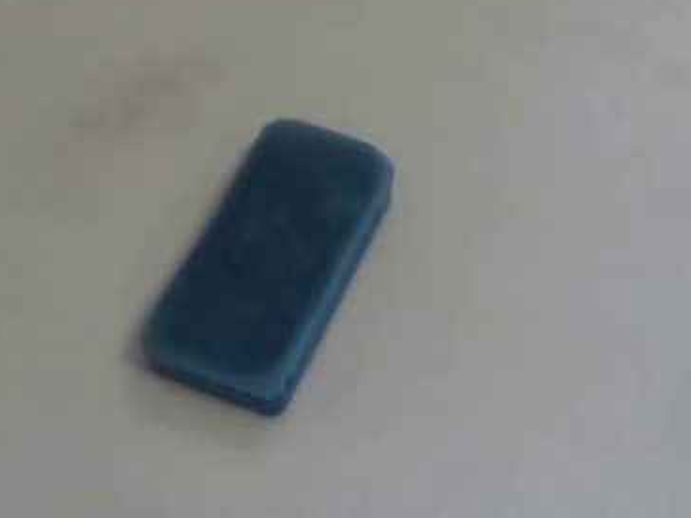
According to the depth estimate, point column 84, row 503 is 38.4 cm from the camera.
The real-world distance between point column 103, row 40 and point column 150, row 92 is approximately 3.8 cm.
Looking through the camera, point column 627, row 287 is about 43.1 cm away.
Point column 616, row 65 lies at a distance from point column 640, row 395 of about 15.6 cm.
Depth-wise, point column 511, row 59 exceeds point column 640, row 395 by 8.8 cm.
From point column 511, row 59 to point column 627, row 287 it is 11.9 cm.
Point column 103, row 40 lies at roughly 50.1 cm from the camera.
